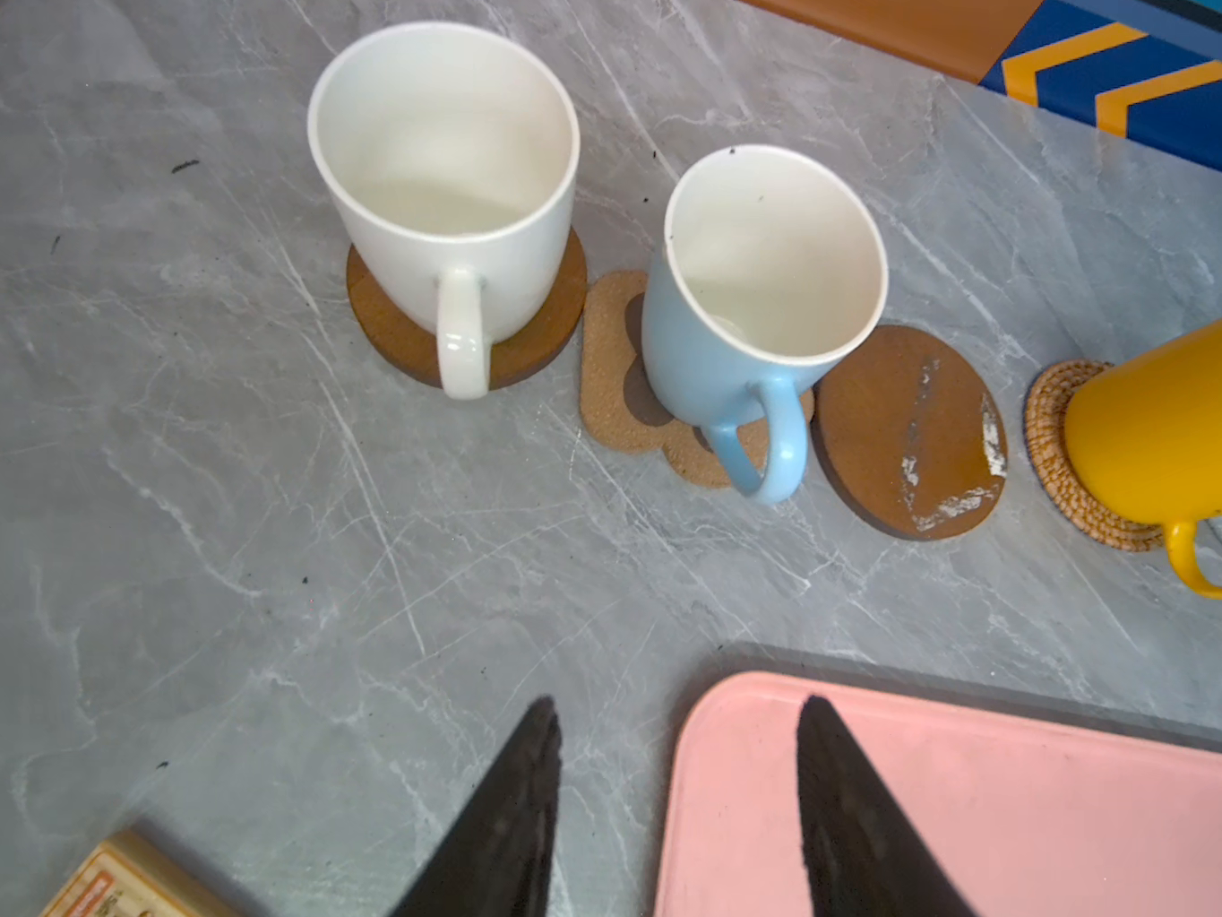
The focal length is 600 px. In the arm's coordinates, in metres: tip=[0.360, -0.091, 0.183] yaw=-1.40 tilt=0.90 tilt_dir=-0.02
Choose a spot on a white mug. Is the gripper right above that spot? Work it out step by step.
White mug: pixel (448, 170)
Where the gripper would land: (573, 697)
Error right in the image ≈ -0.069 m
Error up in the image ≈ 0.184 m
Image right, in the arm's axes = (cos(yaw), sin(yaw)) = (cos(-1.40), sin(-1.40)) = (0.170, -0.985)
Image up, in the arm's axes = (-sin(yaw), cos(yaw)) = (0.985, 0.170)
Move = error right × image right + error up × image up = -0.069 × (0.170, -0.985) + 0.184 × (0.985, 0.170) = (0.170, 0.099) m
Target = tip + move = (0.360, -0.091) + (0.170, 0.099) = (0.530, 0.008) m
Distance to move = √(0.170² + 0.099²) = 0.197 m
Lined up (within 0.02 m)? 0.197 ≥ 0.02, so no
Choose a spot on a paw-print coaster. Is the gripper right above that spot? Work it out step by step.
Paw-print coaster: pixel (615, 384)
Where the gripper would land: (573, 697)
Error right in the image ≈ 0.011 m
Error up in the image ≈ 0.128 m
Image right, in the arm's axes = (cos(yaw), sin(yaw)) = (cos(-1.40), sin(-1.40)) = (0.170, -0.985)
Image up, in the arm's axes = (-sin(yaw), cos(yaw)) = (0.985, 0.170)
Move = error right × image right + error up × image up = 0.011 × (0.170, -0.985) + 0.128 × (0.985, 0.170) = (0.128, 0.011) m
Target = tip + move = (0.360, -0.091) + (0.128, 0.011) = (0.488, -0.080) m
Distance to move = √(0.128² + 0.011²) = 0.128 m
Lined up (within 0.02 m)? 0.128 ≥ 0.02, so no
